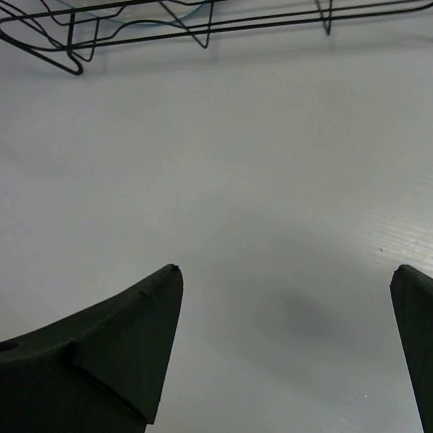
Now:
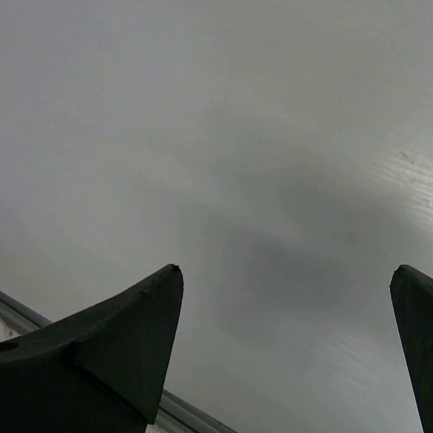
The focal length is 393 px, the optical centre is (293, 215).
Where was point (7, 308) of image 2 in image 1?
hidden
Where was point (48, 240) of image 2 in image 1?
[44, 318]
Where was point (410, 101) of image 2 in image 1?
[309, 194]
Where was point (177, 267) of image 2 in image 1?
on the gripper
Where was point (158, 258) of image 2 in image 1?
hidden
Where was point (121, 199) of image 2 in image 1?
[103, 281]
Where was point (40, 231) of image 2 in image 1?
[38, 311]
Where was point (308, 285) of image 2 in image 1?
[244, 339]
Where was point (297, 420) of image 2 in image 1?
out of view
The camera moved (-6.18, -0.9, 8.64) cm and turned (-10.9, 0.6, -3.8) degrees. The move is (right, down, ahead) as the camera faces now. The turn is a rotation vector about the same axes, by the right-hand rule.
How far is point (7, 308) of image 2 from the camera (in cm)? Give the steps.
Match in image 1: hidden, so can't triangulate
Depth by eye ~ 33.8 cm
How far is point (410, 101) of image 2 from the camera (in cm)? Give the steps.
Match in image 1: (309, 194)
Lens distortion: small
Corrected for the turn = (309, 194) rotated by (10.9, -0.6, 3.8) degrees = (309, 118)
Disparity in x = 309 - 410 = -101 px
Pixels from centre = 309 - 293 = 16 px
Depth = (focal length * move right - pixels from centre * move ahead) / disparity = (393 * (-6.18) - 16 * 8.64) / (-101) = (-2428.74 - 138.24) / (-101) = -2566.98 / (-101) = 25.4 cm
